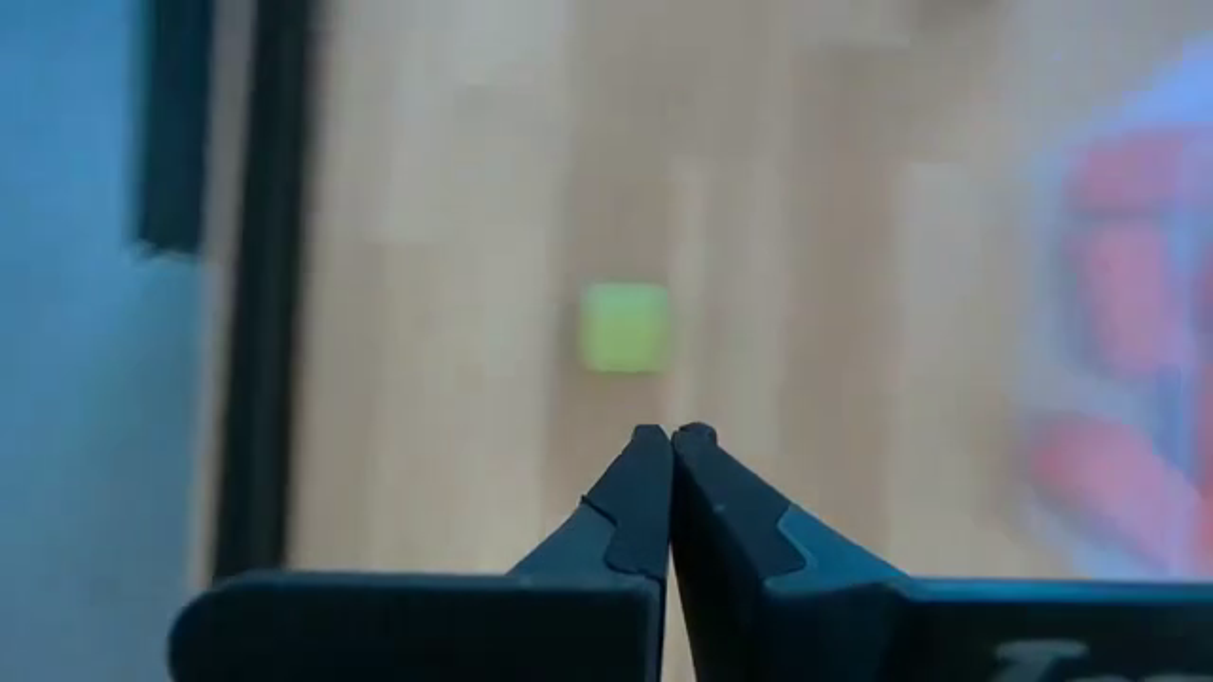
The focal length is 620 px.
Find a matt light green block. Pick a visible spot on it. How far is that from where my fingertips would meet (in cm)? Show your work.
Where the fingertips would meet: pixel (668, 453), depth ≈ 11.0 cm
Matt light green block: pixel (622, 326), depth ≈ 25.0 cm
Ahead = object depth - fingertip depth = 25.0 - 11.0 = 14.0 cm
Right of the fingertips ≈ -0.6 cm
Down from the fingertips ≈ -2.7 cm
Straight-line distance = sqrt(ahead^2 + right^2 + down^2) = sqrt(14.0^2 + (-0.6)^2 + (-2.7)^2) = 14.3 cm
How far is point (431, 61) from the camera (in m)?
0.251
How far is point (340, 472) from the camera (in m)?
0.243
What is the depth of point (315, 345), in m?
0.245
